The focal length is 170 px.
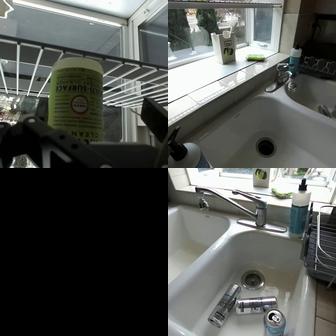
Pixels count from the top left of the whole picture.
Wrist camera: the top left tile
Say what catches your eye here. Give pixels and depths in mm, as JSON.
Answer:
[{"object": "yellow bottle", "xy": [76, 100], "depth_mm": 191}]

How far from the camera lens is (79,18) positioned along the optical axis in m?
0.620

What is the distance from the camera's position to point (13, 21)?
61.1 centimetres

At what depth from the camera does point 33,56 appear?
21.5 cm

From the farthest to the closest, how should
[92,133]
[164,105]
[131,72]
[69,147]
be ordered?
[164,105], [131,72], [92,133], [69,147]

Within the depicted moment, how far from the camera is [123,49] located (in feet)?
2.137

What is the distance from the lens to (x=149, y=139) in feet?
1.769

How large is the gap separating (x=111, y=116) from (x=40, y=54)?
16.89 inches

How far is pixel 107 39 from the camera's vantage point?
73.4 centimetres

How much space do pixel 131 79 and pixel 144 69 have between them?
41 mm

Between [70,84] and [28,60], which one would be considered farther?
[28,60]

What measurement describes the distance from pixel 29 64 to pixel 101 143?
6.86 inches

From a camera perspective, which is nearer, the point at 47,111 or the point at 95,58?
the point at 47,111

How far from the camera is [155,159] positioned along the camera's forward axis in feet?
0.274

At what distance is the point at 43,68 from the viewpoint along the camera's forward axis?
0.828 feet

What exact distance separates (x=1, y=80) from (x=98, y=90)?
22.8 centimetres

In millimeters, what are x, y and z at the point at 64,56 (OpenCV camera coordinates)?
(-25, -34, 214)

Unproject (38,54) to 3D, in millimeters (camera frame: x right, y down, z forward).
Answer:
(-56, -36, 210)
